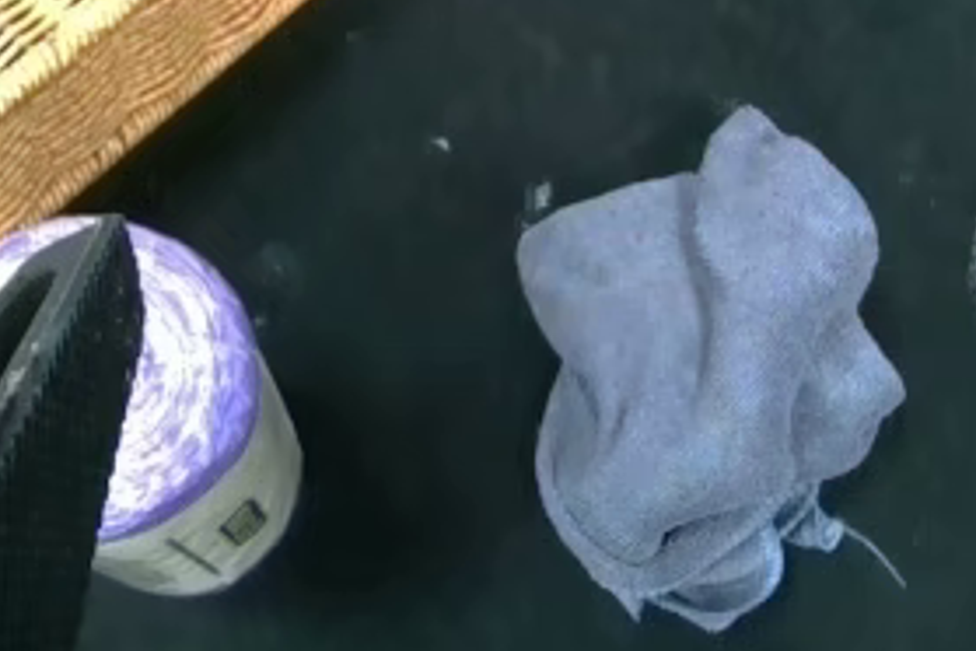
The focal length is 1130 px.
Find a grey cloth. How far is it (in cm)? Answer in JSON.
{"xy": [715, 407], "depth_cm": 26.8}
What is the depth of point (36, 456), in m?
0.093
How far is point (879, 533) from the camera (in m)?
0.319
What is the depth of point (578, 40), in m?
0.369
